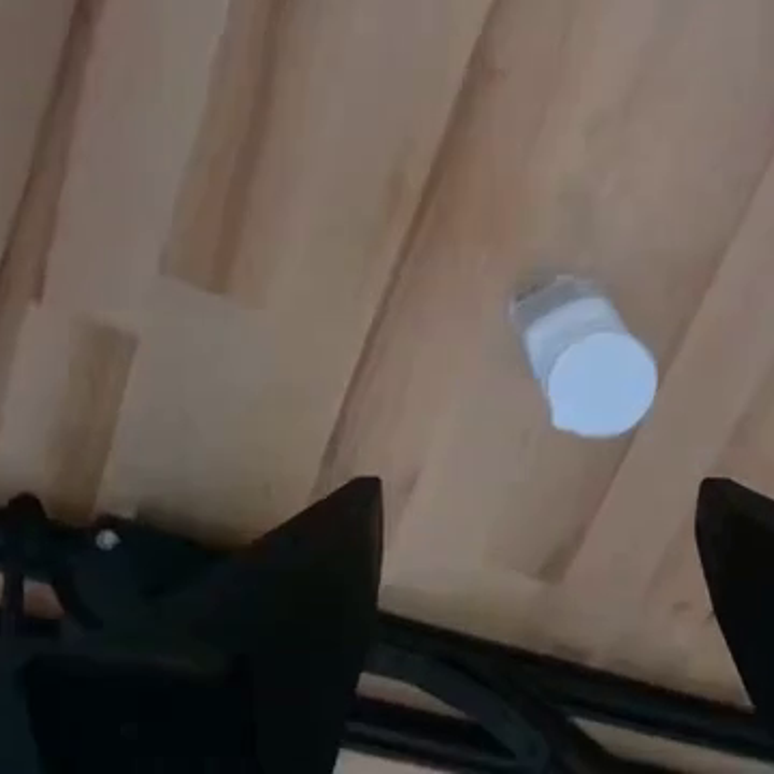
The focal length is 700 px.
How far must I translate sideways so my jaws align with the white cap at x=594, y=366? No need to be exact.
right: 3 cm
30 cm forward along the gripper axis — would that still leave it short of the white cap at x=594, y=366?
no
